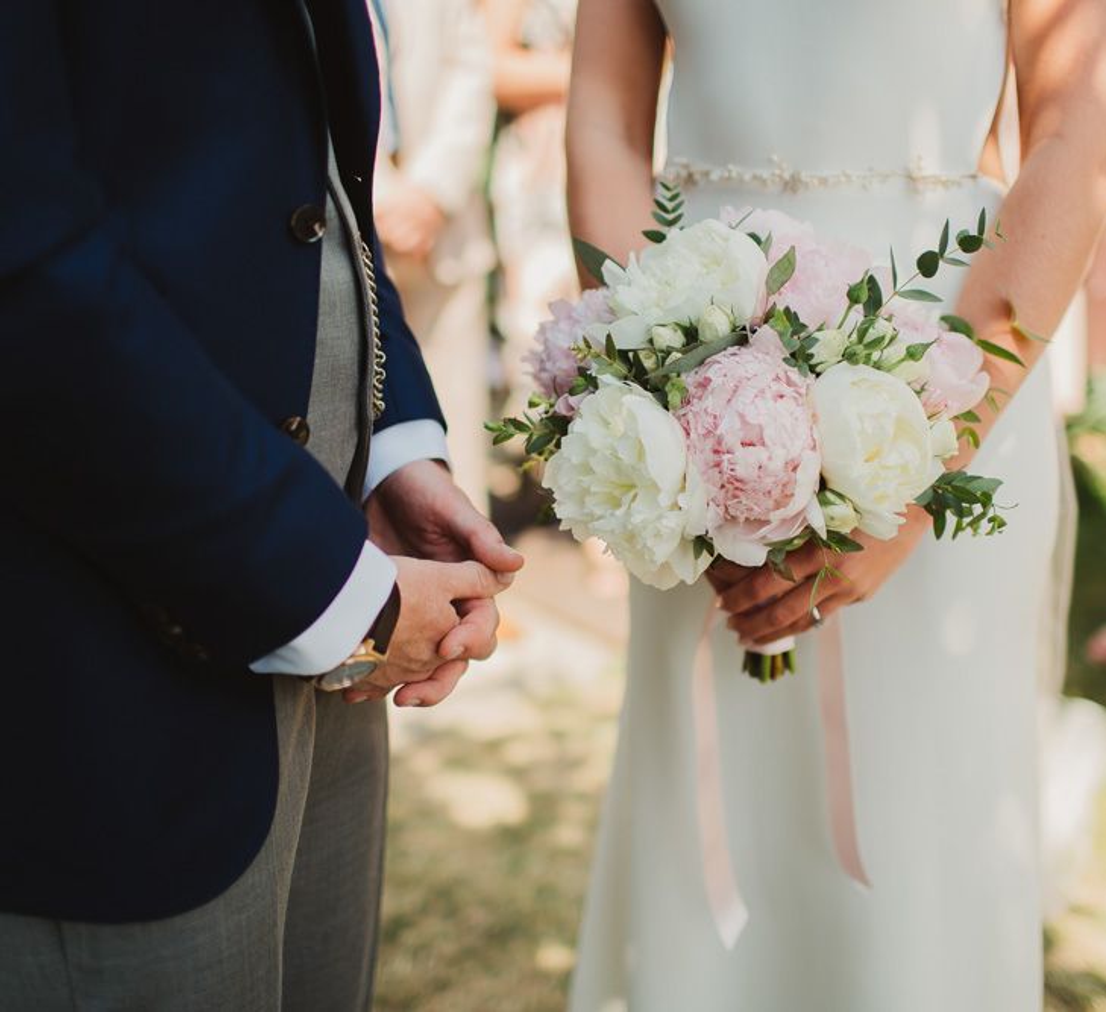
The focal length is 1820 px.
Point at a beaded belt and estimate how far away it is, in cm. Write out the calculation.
Location: (809, 179)
Endpoints: (660, 176), (976, 179)
Size in pixels = sqrt((976 - 660)**2 + (179 - 176)**2) = 316 px
Physical size ~ 28.1 cm
Distance = focal length * physical size / size in pixels = 1820 * 28.1 / 316 = 161.8 cm
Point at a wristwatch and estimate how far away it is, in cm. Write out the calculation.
Location: (366, 650)
Endpoints: (333, 691), (401, 600)
Size in pixels = sqrt((401 - 333)**2 + (691 - 600)**2) = 114 px
Physical size ~ 7.6 cm
Distance = focal length * physical size / size in pixels = 1820 * 7.6 / 114 = 121.3 cm
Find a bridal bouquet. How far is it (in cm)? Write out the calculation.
Location: (756, 401)
Endpoints: (492, 424), (1015, 360)
Size in pixels = sqrt((1015 - 492)**2 + (424 - 360)**2) = 527 px
Physical size ~ 38.6 cm
Distance = focal length * physical size / size in pixels = 1820 * 38.6 / 527 = 133.3 cm
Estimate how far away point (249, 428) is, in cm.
113.6
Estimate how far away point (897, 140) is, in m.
1.598
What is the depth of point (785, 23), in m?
1.593
